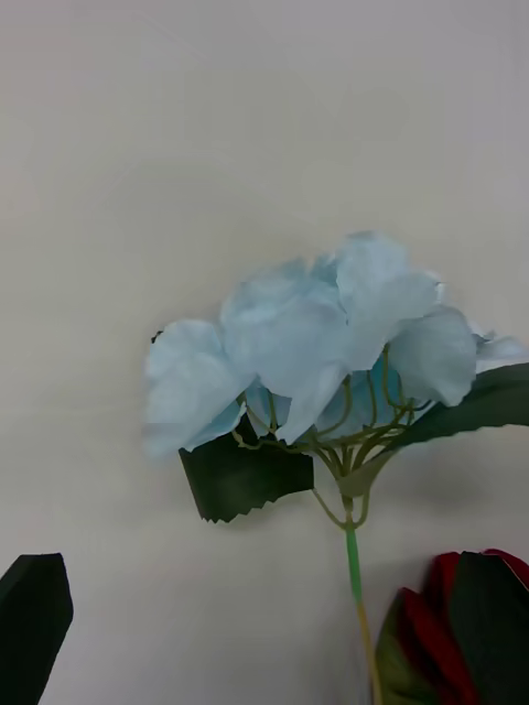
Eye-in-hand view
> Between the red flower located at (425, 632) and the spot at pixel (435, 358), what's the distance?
roughly 0.135 metres
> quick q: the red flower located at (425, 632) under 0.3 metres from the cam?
yes
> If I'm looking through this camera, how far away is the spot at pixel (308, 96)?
roughly 0.240 metres
